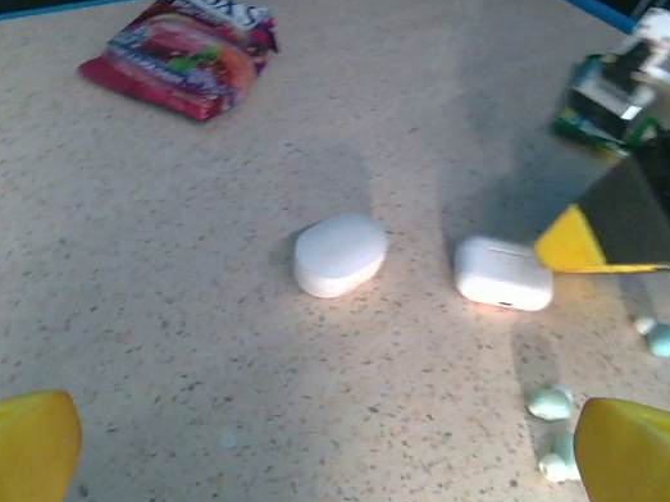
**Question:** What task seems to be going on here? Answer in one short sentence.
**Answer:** The gripper seems to be about to pick up a small object from the speckled surface.

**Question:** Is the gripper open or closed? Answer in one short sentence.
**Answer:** The gripper is open.

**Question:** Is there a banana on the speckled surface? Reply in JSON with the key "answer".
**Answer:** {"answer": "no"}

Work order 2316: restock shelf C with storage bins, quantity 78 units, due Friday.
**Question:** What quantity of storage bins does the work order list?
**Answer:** 78 units

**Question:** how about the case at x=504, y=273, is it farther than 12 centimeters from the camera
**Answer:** Yes

